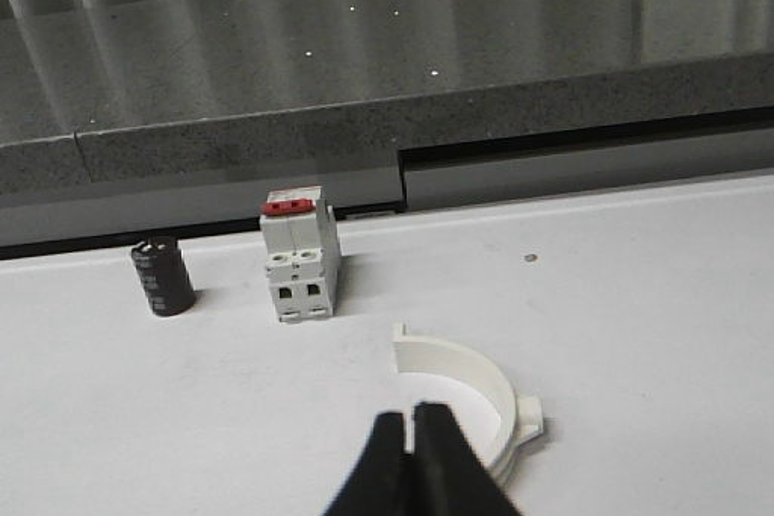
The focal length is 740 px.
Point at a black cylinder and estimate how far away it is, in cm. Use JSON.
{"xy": [157, 258], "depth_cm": 47.7}
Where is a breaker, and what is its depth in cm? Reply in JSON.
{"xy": [298, 226], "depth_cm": 45.3}
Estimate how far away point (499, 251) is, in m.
0.51
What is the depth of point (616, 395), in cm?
37.4
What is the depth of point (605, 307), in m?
0.44
